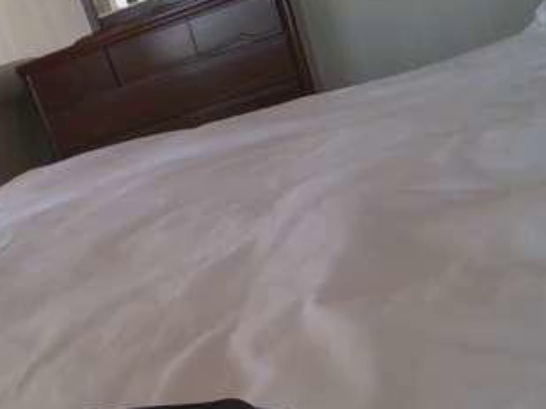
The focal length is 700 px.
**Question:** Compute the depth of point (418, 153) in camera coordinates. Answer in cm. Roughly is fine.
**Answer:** 66

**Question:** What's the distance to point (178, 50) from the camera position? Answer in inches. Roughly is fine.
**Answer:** 111

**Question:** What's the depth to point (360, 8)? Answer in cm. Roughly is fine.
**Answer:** 317

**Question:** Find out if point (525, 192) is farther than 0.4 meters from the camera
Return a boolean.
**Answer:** True

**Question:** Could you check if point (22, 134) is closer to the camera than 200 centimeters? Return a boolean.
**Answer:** False

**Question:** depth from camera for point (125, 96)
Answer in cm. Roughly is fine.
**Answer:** 288

